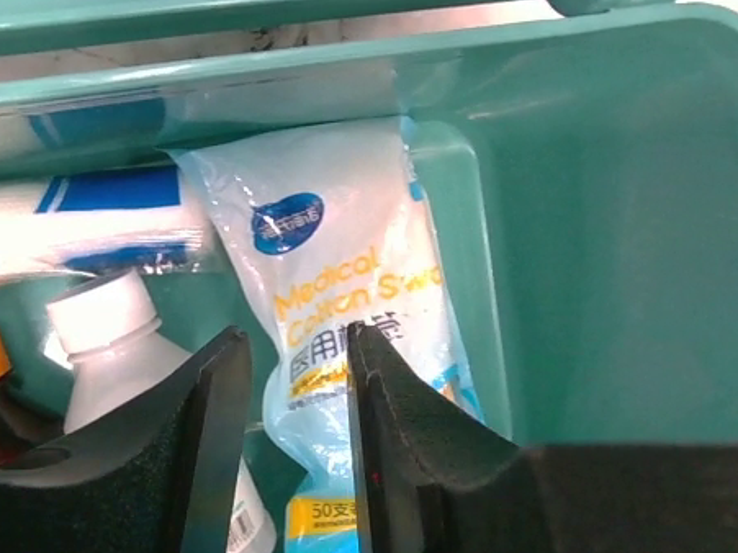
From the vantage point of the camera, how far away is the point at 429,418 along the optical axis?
3.57 inches

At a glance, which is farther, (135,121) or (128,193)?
(128,193)

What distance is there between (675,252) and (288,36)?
0.457 ft

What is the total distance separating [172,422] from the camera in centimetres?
8.7

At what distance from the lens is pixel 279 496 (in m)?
0.23

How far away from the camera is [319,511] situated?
212 millimetres

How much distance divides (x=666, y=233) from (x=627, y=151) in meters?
0.02

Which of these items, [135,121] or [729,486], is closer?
[729,486]

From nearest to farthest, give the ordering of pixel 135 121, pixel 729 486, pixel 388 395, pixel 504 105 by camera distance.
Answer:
pixel 729 486 < pixel 388 395 < pixel 135 121 < pixel 504 105

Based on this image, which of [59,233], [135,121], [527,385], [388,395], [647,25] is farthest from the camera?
[527,385]

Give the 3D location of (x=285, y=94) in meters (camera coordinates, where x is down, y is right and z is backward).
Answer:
(-0.041, -0.019, -0.143)

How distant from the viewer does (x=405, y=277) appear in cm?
19.4

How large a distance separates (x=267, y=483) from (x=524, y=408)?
4.07 inches

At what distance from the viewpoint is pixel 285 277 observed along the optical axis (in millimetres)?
182

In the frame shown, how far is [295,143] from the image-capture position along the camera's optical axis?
194 millimetres

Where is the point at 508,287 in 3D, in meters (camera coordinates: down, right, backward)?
(0.004, 0.053, -0.250)

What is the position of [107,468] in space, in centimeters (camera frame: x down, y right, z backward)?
(2.0, -2.8, -6.7)

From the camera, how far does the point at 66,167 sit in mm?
181

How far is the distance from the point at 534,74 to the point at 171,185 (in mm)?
106

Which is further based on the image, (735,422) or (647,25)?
(735,422)

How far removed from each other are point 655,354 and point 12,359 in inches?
7.59

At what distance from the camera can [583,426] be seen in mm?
218

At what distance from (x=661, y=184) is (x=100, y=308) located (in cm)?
15.2
